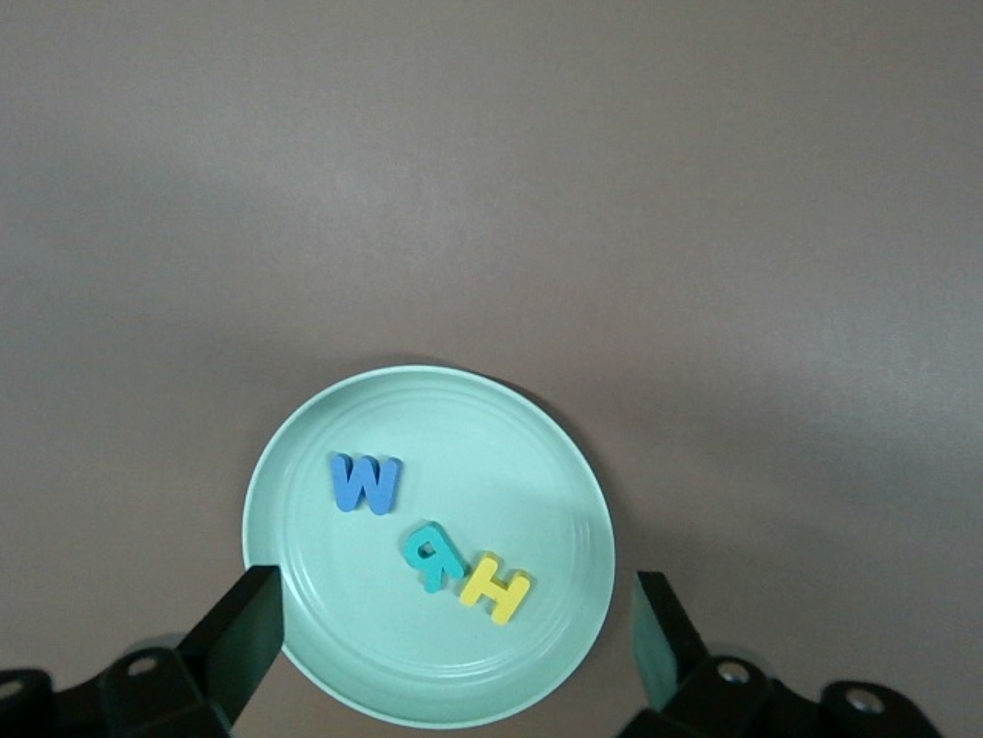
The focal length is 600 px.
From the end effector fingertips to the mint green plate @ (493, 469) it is 16 cm.
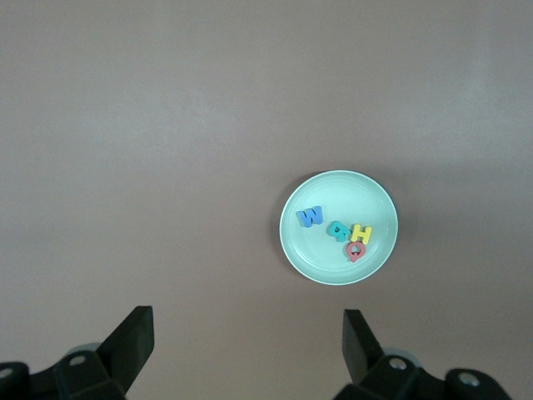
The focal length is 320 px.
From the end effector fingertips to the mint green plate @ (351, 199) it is 43 cm.
